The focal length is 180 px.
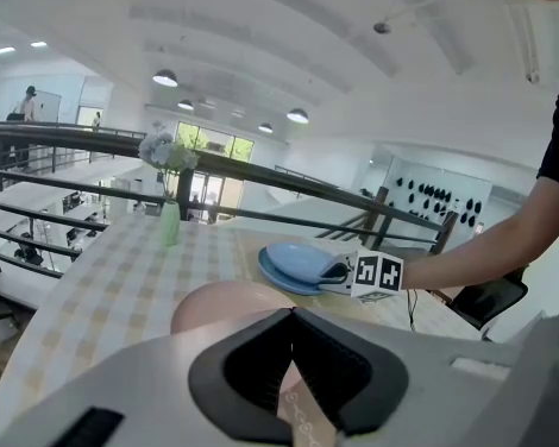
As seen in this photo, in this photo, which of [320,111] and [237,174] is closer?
[237,174]

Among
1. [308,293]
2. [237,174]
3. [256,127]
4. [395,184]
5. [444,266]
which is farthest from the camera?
[256,127]

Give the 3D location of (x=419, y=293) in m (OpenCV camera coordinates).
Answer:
(0.591, 0.304, 0.617)

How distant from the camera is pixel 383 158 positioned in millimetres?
4309

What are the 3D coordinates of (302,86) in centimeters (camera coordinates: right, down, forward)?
(54.4, -350.8, 387.7)

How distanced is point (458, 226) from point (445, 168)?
1.46 meters

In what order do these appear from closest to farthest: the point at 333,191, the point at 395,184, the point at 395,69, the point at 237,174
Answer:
the point at 237,174 < the point at 333,191 < the point at 395,69 < the point at 395,184

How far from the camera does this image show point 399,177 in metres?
4.42

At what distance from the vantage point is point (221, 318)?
327mm

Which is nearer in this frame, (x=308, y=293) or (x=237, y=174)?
(x=308, y=293)

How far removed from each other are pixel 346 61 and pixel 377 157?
2.55 metres

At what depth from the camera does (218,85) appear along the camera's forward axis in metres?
4.31

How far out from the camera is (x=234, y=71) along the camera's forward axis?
3693mm

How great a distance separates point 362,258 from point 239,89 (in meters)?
5.88

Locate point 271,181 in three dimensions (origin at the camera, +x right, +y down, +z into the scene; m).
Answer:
(-0.038, -0.199, 0.833)

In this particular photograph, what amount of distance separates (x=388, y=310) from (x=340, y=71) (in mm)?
4483

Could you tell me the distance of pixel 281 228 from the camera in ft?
3.46

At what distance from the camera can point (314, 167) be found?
5.11m

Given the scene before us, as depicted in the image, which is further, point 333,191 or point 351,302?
point 333,191

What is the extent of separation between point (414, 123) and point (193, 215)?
3.88 m

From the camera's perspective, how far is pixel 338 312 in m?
0.43

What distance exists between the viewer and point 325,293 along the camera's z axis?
1.613 ft

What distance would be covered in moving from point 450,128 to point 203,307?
3.83 m
